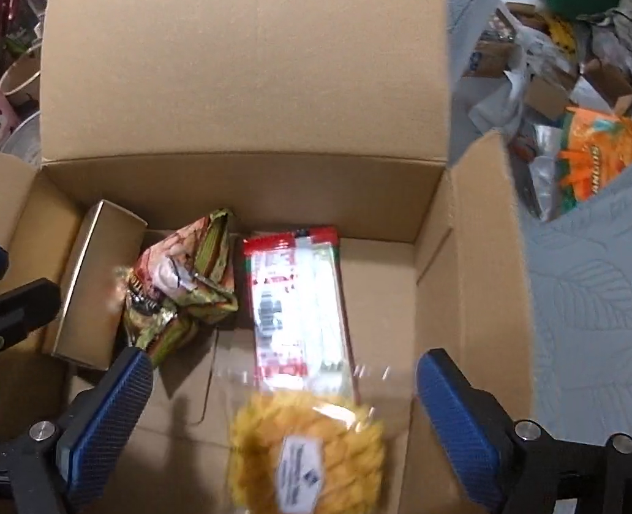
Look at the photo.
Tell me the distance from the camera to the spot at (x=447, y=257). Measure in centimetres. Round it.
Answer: About 16cm from the camera.
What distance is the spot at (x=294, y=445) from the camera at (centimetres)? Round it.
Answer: About 17cm from the camera.
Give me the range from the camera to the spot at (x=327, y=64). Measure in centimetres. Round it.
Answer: Estimated at 15cm.
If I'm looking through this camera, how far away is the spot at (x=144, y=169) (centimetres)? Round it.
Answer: Somewhere near 18cm.
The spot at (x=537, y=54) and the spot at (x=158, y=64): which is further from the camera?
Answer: That's the spot at (x=537, y=54).
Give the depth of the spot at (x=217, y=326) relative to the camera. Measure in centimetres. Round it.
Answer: Roughly 22cm from the viewpoint.
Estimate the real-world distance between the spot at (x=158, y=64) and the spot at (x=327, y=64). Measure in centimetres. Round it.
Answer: Best guess: 8cm.
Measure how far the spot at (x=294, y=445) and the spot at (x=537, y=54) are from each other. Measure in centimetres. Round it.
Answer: Around 160cm.
